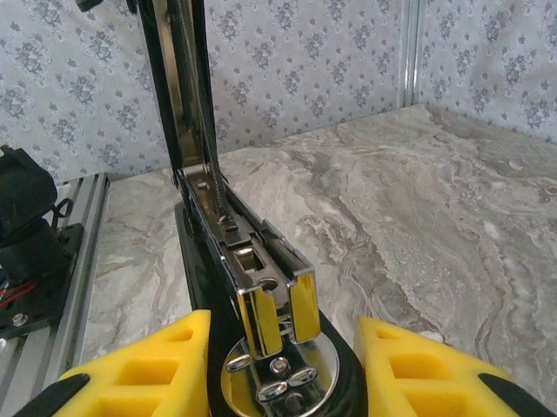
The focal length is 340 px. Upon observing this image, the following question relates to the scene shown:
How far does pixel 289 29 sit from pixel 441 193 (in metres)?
0.461

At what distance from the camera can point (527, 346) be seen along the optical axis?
0.265 m

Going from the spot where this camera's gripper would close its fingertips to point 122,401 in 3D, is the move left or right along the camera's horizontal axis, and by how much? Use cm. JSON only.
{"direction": "left", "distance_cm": 2.8}

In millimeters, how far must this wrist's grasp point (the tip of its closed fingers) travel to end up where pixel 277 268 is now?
23

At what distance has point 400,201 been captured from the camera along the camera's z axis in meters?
0.460

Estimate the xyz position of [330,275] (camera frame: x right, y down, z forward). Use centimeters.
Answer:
(5.4, 7.1, 36.0)

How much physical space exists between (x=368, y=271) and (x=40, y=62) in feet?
2.086

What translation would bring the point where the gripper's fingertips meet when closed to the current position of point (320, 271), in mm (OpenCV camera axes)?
(43, 32, 274)

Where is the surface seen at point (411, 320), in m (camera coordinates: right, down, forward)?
(0.117, 0.099, 0.300)

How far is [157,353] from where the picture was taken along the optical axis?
73 mm

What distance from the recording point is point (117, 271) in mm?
414

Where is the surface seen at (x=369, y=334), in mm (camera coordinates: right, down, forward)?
(21, 30, 79)

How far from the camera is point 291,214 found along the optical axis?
0.470 metres

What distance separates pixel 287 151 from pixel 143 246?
328 millimetres

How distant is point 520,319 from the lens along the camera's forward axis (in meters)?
0.286

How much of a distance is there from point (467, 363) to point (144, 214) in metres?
0.521

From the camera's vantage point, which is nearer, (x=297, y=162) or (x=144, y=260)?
(x=144, y=260)

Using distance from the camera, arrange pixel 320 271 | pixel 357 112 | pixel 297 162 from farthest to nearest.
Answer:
pixel 357 112
pixel 297 162
pixel 320 271

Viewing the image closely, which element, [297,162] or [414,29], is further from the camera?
[414,29]

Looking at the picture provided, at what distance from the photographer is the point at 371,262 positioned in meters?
0.369

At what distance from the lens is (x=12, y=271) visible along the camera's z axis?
38.6 cm

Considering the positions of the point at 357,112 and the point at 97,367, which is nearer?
the point at 97,367

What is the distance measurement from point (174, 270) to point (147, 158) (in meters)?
0.394

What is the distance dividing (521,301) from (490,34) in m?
0.534

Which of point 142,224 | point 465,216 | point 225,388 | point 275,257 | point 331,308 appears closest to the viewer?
point 225,388

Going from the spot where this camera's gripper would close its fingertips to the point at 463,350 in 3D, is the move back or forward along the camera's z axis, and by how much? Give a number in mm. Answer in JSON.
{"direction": "forward", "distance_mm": 175}

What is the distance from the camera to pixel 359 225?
1.405 ft
